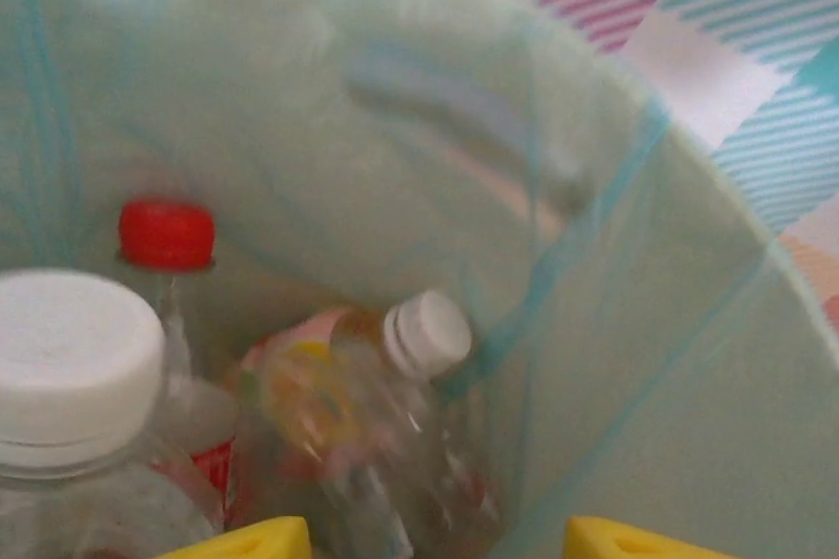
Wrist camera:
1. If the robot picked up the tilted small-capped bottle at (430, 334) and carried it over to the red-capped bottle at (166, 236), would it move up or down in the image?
Up
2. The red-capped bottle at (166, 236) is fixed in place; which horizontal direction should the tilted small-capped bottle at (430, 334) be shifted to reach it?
Left
